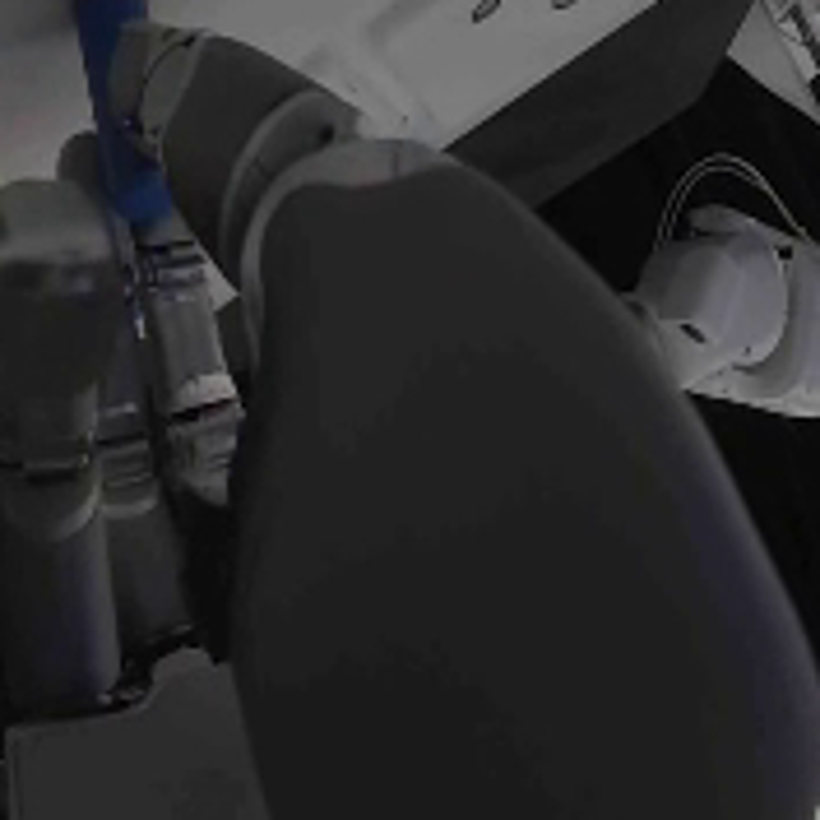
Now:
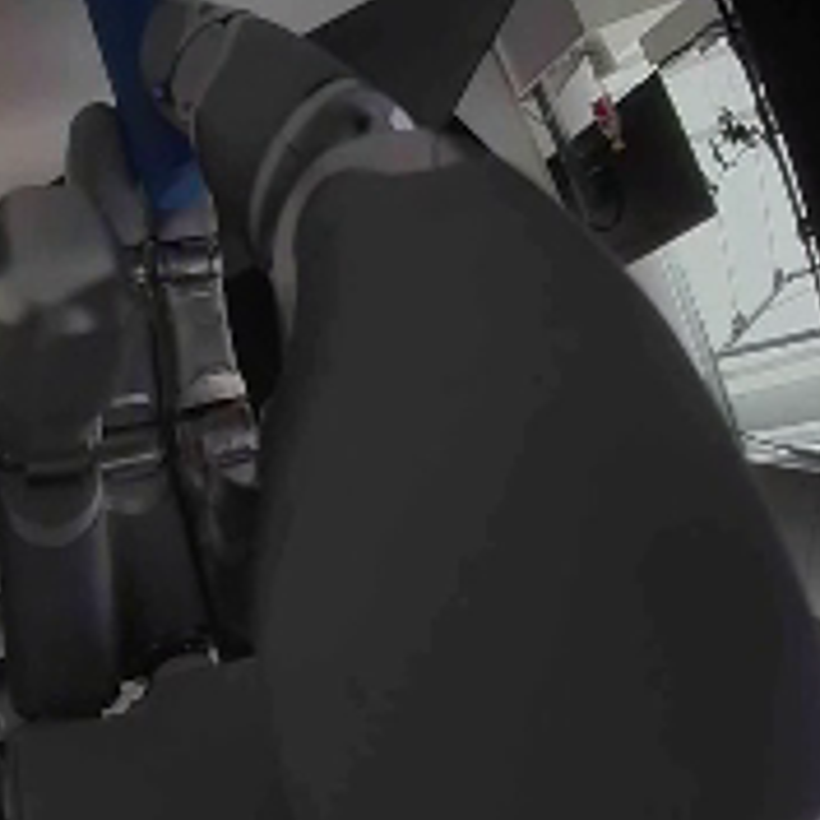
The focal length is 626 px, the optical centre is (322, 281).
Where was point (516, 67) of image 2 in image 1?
out of view
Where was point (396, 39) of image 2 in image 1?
[698, 0]
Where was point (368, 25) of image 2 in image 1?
out of view
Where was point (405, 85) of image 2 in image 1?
[700, 31]
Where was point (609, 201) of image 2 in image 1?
out of view
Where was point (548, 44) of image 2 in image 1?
out of view
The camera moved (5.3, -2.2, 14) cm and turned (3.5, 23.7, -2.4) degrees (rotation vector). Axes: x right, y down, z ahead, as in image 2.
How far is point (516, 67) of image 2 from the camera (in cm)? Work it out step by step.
Match in image 1: out of view, so can't triangulate
Estimated depth ≈ 151.3 cm
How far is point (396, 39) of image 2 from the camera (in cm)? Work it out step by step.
Match in image 1: (698, 0)
Lens distortion: too large to triangulate
Estimated depth ≈ 29.6 cm
